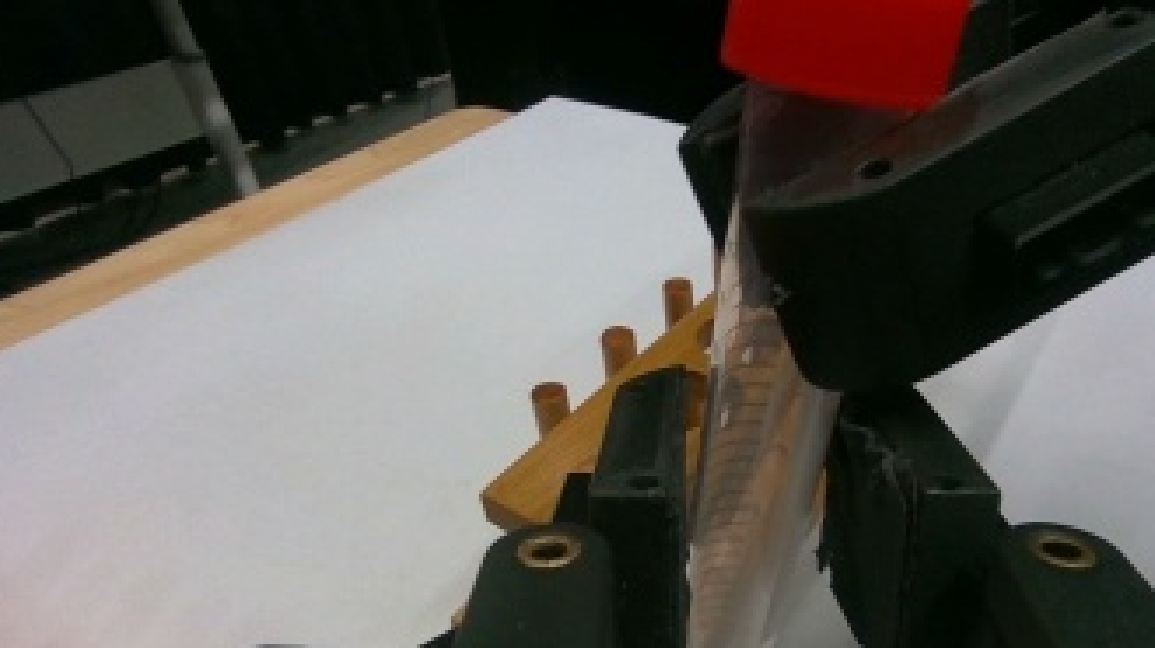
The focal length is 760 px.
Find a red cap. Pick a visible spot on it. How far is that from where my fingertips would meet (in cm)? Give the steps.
Where the fingertips would meet: at (759, 451), depth ≈ 11.2 cm
Red cap: at (841, 43), depth ≈ 6.1 cm
Ahead = object depth - fingertip depth = 6.1 - 11.2 = -5.1 cm
Right of the fingertips ≈ 0.2 cm
Down from the fingertips ≈ -3.6 cm
Straight-line distance = √(ahead² + right² + down²) = √((-5.1)² + 0.2² + (-3.6)²) = 6.2 cm
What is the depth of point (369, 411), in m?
0.310
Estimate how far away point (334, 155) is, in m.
2.037
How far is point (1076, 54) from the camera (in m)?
0.068
